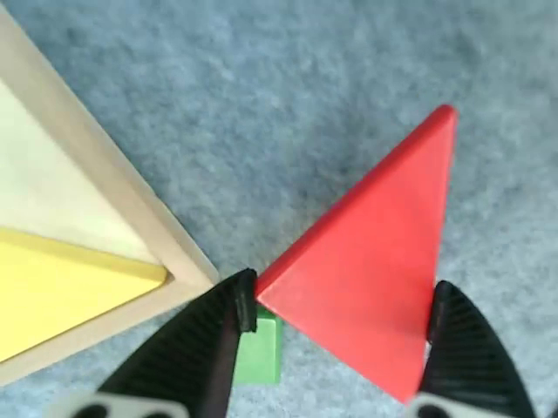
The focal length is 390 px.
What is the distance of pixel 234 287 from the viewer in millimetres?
110

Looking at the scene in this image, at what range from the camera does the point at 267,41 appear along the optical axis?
108 millimetres

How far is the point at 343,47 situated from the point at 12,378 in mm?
187

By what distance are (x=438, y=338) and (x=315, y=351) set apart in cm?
7.6

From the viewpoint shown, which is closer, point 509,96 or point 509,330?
point 509,96

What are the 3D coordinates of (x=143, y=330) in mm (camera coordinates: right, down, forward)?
(-59, 49, 161)

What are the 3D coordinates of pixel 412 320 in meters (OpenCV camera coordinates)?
(0.036, 0.032, 0.114)

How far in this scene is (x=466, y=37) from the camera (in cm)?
10.5

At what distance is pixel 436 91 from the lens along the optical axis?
0.366 feet

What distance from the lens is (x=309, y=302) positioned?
0.111 meters

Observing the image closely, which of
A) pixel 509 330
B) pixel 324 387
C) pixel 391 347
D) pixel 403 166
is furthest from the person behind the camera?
pixel 324 387

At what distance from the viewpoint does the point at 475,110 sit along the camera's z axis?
113 mm

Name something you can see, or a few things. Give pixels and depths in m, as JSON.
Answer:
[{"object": "red triangle", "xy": [375, 279], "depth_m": 0.108}]

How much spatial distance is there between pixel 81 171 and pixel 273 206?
6.1cm

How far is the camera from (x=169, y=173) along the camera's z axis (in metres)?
0.129

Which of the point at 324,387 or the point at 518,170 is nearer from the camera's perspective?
the point at 518,170

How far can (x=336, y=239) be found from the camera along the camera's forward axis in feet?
0.340
